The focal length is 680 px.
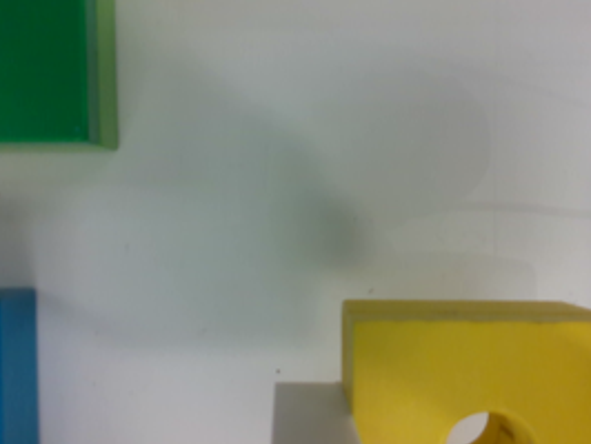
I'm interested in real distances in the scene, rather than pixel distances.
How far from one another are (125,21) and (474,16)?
97mm

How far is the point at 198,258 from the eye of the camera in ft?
0.633

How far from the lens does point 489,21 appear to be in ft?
0.630

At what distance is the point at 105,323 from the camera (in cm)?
19.3

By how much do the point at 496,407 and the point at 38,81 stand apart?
124 millimetres

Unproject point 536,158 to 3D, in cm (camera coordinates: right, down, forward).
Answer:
(6.9, -1.8, 19.4)

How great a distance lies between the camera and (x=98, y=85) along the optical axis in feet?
0.565

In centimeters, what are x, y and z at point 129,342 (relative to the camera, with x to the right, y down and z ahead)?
(-4.7, 3.4, 19.3)

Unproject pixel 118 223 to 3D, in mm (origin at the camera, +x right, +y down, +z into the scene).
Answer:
(-50, 0, 192)

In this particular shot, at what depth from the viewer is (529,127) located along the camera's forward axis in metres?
0.193

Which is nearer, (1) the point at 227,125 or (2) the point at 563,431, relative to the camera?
(2) the point at 563,431

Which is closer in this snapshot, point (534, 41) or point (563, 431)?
point (563, 431)

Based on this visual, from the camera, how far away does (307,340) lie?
0.194 meters

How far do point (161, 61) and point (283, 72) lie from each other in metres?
0.034

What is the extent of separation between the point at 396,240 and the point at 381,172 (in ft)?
0.066

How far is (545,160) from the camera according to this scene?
0.194 m

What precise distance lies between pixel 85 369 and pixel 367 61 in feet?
0.386

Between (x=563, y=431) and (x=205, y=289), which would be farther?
(x=205, y=289)

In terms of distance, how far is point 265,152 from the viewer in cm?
19.2

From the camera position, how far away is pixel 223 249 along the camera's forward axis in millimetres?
193
